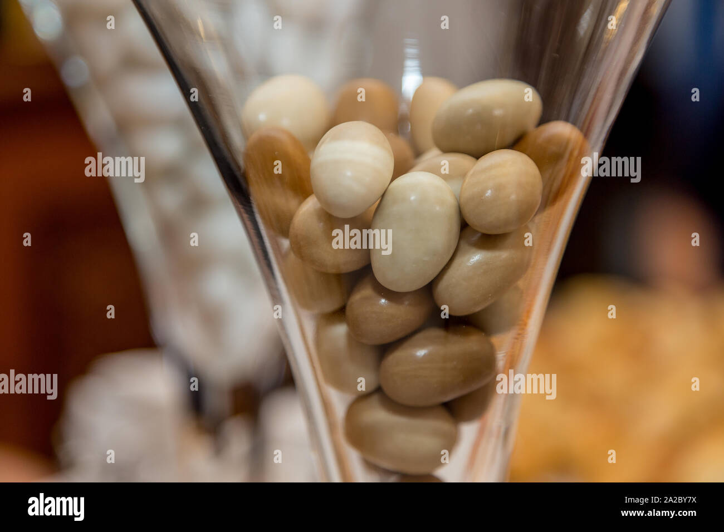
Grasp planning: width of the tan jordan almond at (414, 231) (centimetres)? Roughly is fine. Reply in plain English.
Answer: I'd estimate 2 cm.
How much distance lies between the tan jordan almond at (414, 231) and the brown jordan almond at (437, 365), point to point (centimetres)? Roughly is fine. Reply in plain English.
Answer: About 3 cm apart.
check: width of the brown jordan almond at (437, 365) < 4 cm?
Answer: Yes.
